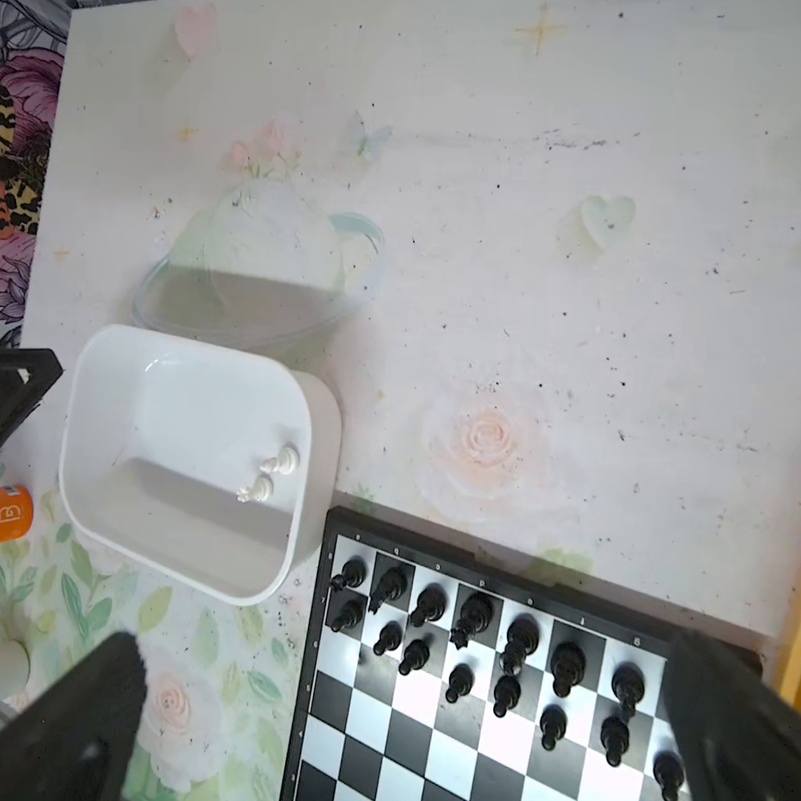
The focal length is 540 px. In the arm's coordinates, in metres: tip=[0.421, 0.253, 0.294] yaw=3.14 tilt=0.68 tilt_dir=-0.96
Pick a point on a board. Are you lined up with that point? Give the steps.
Board: pixel (384, 744)
Going straight down, the gripper lands at: (582, 467)
Offset right in the image ≈ -0.135 m
Offset up in the image ≈ -0.183 m
Image right, in the arm's axes = (cos(yaw), sin(yaw)) = (cos(3.14), sin(3.14)) = (-1.000, 0.002)
Image up, in the arm's axes = (-sin(yaw), cos(yaw)) = (-0.002, -1.000)
Move = offset right × image right + offset up × image up = -0.135 × (-1.000, 0.002) + (-0.183) × (-0.002, -1.000) = (0.135, 0.183) m
New position = tip + move = (0.421, 0.253) + (0.135, 0.183) = (0.556, 0.436) m
Distance to move = √(0.135² + 0.183²) = 0.227 m
Lined up (within 0.02 m)? 0.227 ≥ 0.02, so no
